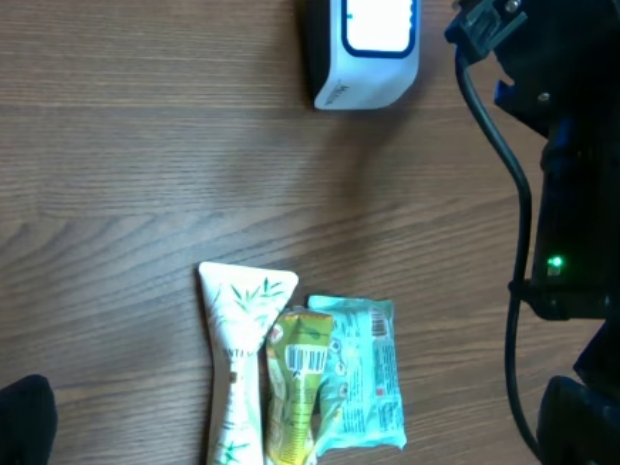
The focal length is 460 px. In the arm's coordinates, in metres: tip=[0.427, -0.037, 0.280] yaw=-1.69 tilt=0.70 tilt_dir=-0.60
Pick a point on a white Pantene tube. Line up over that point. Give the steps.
White Pantene tube: pixel (248, 293)
Spot straight below the gripper: (153, 334)
Error right in the image ≈ 0.068 m
Error up in the image ≈ 0.032 m
Image right, in the arm's axes = (cos(yaw), sin(yaw)) = (cos(-1.69), sin(-1.69)) = (-0.119, -0.993)
Image up, in the arm's axes = (-sin(yaw), cos(yaw)) = (0.993, -0.119)
Move = error right * image right + error up * image up = 0.068 * (-0.119, -0.993) + 0.032 * (0.993, -0.119) = (0.024, -0.071) m
New position = tip + move = (0.427, -0.037) + (0.024, -0.071) = (0.451, -0.108) m
Length of the move = sqrt(0.024^2 + (-0.071)^2) = 0.075 m
Lined up to begin with (within 0.02 m)? 0.075 >= 0.02, so no
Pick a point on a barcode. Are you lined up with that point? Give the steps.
Barcode: pixel (305, 357)
Spot straight below the gripper: (153, 334)
Error right in the image ≈ 0.104 m
Error up in the image ≈ -0.016 m
Image right, in the arm's axes = (cos(yaw), sin(yaw)) = (cos(-1.69), sin(-1.69)) = (-0.119, -0.993)
Image up, in the arm's axes = (-sin(yaw), cos(yaw)) = (0.993, -0.119)
Move = error right * image right + error up * image up = 0.104 * (-0.119, -0.993) + (-0.016) * (0.993, -0.119) = (-0.028, -0.101) m
New position = tip + move = (0.427, -0.037) + (-0.028, -0.101) = (0.399, -0.138) m
Length of the move = sqrt((-0.028)^2 + (-0.101)^2) = 0.105 m
Lined up (within 0.02 m)? 0.105 >= 0.02, so no
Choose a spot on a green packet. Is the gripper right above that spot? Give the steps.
Green packet: pixel (361, 405)
Spot straight below the gripper: (153, 334)
Error right in the image ≈ 0.160 m
Error up in the image ≈ -0.056 m
Image right, in the arm's axes = (cos(yaw), sin(yaw)) = (cos(-1.69), sin(-1.69)) = (-0.119, -0.993)
Image up, in the arm's axes = (-sin(yaw), cos(yaw)) = (0.993, -0.119)
Move = error right * image right + error up * image up = 0.160 * (-0.119, -0.993) + (-0.056) * (0.993, -0.119) = (-0.075, -0.152) m
New position = tip + move = (0.427, -0.037) + (-0.075, -0.152) = (0.352, -0.189) m
Length of the move = sqrt((-0.075)^2 + (-0.152)^2) = 0.169 m
Lined up (within 0.02 m)? 0.169 >= 0.02, so no
